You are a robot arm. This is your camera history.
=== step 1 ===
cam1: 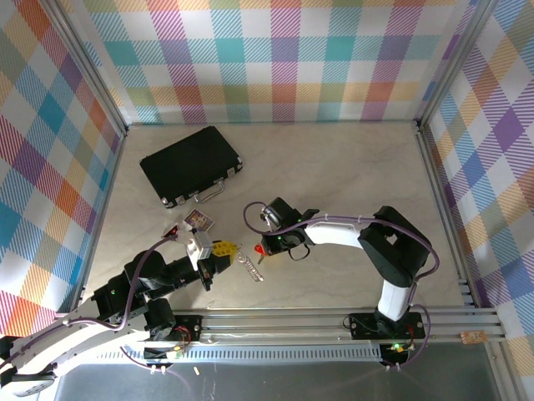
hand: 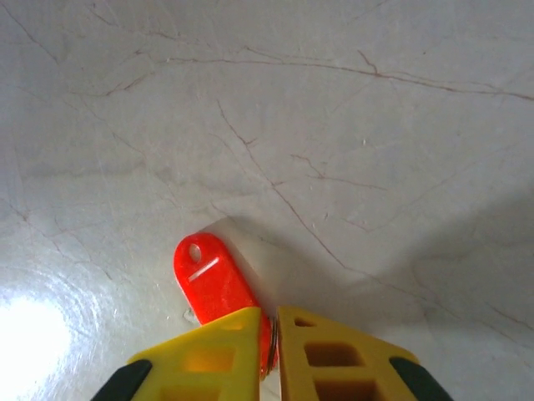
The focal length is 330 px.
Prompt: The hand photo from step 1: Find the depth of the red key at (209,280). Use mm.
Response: Roughly 102 millimetres.

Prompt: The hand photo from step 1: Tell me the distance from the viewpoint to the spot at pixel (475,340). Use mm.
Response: About 81 millimetres.

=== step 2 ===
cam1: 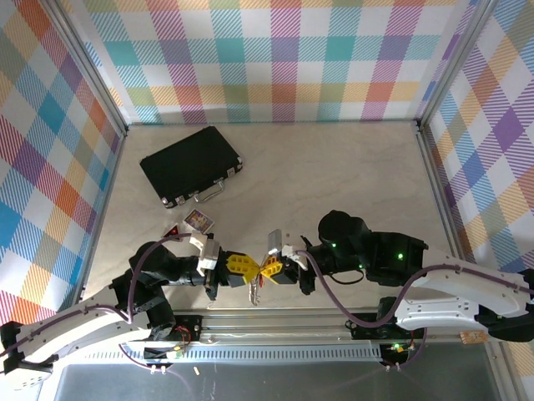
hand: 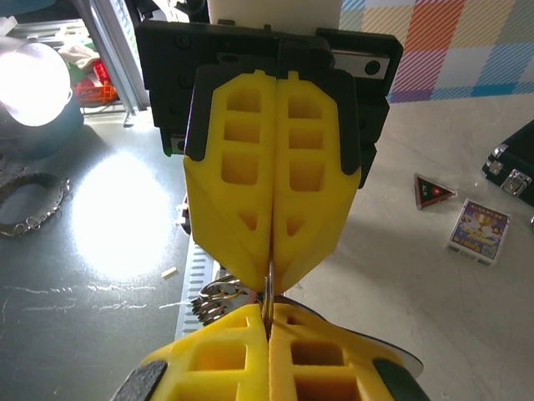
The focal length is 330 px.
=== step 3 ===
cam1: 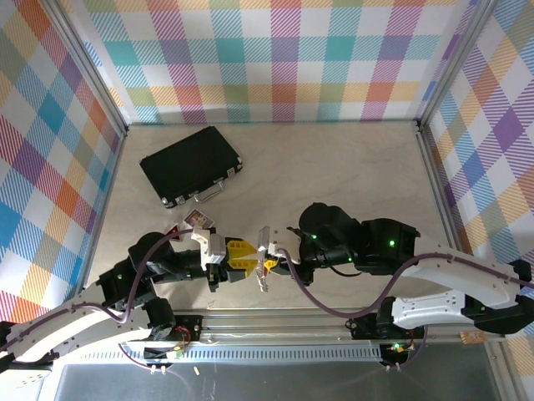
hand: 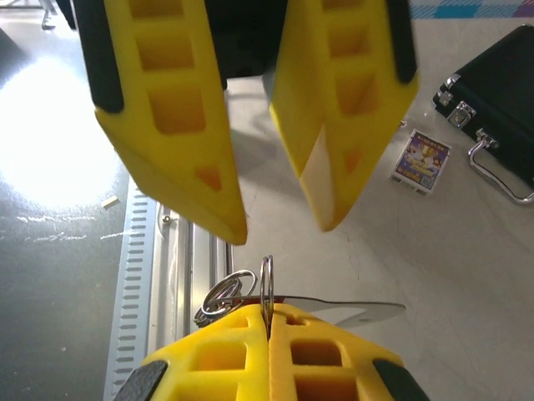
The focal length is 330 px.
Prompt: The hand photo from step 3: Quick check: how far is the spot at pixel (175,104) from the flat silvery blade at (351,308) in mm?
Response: The distance is about 372 millimetres.

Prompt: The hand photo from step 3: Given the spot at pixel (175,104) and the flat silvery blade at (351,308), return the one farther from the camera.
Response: That would be the flat silvery blade at (351,308).

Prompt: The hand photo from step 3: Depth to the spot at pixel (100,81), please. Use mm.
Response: 64 millimetres, roughly.

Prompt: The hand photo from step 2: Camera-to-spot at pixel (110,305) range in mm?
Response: Depth: 435 millimetres.

